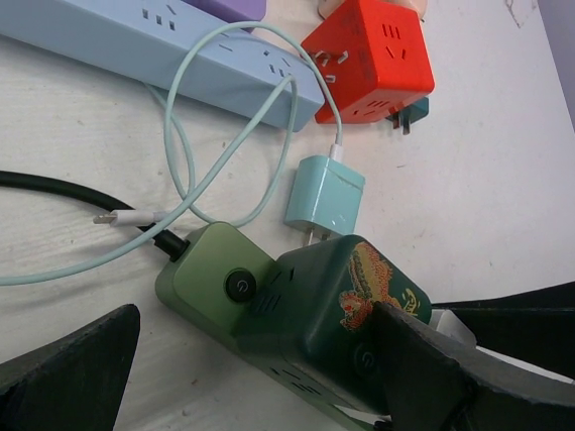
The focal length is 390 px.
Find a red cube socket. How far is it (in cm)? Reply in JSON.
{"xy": [371, 60], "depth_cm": 22.9}
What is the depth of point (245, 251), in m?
0.185
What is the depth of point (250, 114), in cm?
22.4
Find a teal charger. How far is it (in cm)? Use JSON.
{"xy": [323, 195], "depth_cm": 23.2}
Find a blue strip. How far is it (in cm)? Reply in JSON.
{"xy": [150, 41], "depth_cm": 17.5}
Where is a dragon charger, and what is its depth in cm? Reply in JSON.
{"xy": [351, 304], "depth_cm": 14.4}
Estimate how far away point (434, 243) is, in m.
0.330
